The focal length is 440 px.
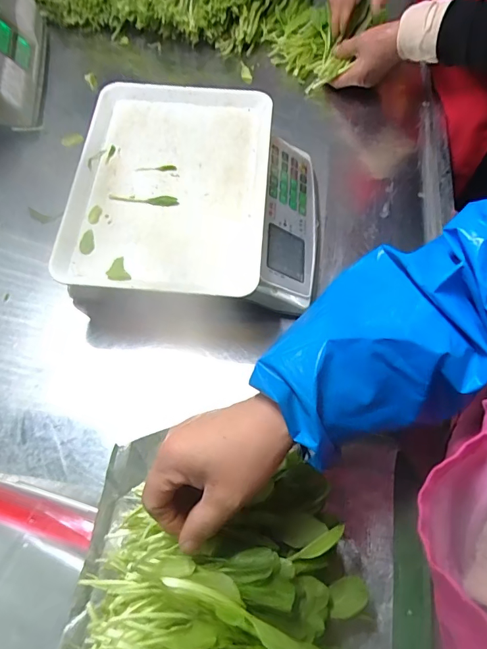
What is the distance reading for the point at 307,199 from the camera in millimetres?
553

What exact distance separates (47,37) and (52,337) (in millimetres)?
495

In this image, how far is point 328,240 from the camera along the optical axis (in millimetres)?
557

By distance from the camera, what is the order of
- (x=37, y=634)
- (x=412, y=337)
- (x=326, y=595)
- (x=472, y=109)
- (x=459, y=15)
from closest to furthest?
1. (x=412, y=337)
2. (x=326, y=595)
3. (x=37, y=634)
4. (x=459, y=15)
5. (x=472, y=109)

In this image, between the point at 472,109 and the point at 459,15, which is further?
the point at 472,109

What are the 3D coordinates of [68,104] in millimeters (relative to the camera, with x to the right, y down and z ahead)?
(-255, -319, 644)

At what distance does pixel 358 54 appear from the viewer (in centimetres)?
60.1

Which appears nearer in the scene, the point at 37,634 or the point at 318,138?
the point at 37,634

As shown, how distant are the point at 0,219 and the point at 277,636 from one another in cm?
55.0

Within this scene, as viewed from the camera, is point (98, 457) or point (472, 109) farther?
point (472, 109)

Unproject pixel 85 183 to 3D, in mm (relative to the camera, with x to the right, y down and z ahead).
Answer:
(-171, -153, 479)

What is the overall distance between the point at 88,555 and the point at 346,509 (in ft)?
0.820

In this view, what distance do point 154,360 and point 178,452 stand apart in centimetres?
24.0

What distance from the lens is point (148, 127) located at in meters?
0.524

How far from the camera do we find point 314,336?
0.308 m

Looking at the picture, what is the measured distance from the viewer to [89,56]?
717mm

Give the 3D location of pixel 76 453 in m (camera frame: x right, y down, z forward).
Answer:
(-0.173, 0.134, 0.459)

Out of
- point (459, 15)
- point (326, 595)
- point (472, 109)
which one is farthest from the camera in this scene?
point (472, 109)

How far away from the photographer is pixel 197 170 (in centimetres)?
50.2

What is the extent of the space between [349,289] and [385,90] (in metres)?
0.547

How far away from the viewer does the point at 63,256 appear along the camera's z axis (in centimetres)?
44.8

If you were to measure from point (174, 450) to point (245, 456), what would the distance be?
0.048 metres

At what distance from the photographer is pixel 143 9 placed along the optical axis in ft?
2.133
